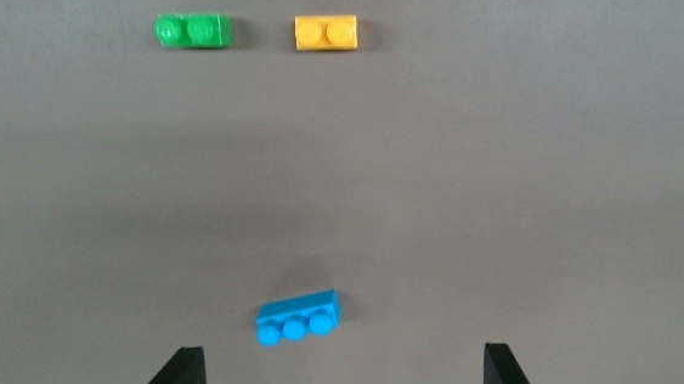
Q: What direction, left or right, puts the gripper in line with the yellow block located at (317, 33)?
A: left
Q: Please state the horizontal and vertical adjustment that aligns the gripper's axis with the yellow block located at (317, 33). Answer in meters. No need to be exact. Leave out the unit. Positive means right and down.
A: -0.05, -0.18
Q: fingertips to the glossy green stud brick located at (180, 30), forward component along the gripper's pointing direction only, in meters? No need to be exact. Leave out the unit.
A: 0.32
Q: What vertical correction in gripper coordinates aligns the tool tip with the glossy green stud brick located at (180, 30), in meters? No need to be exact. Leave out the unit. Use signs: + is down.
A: -0.18
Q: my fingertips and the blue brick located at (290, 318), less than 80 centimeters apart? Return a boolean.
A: True
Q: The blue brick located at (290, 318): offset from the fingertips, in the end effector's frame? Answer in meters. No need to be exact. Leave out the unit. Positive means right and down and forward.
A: -0.09, 0.14, 0.38
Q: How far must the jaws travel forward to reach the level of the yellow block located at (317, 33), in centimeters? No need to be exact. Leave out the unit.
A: 32
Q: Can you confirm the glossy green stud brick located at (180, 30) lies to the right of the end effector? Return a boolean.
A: False
